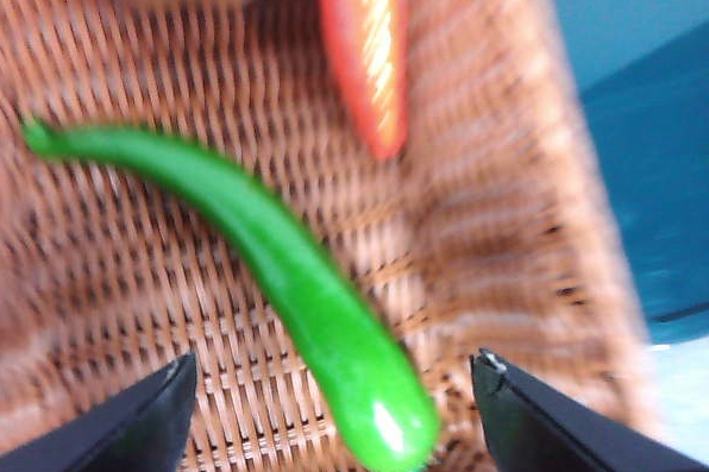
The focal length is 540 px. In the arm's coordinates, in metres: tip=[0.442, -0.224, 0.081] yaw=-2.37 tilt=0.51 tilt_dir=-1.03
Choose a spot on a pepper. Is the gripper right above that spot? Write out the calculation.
Pepper: at (294, 283)
Where the gripper would land: (324, 363)
Gap right in the picture ≈ -0.010 m
Gap up in the picture ≈ 0.025 m
Picture right, in the arm's axes = (cos(yaw), sin(yaw)) = (cos(-2.37), sin(-2.37)) = (-0.717, -0.697)
Picture up, in the arm's axes = (-sin(yaw), cos(yaw)) = (0.697, -0.717)
Move = gap right * picture right + gap up * picture up = -0.010 * (-0.717, -0.697) + 0.025 * (0.697, -0.717) = (0.025, -0.011) m
New position = tip + move = (0.442, -0.224) + (0.025, -0.011) = (0.467, -0.235) m
Distance to move = sqrt(0.025^2 + (-0.011)^2) = 0.027 m
Lined up (within 0.02 m)? 0.027 >= 0.02, so no
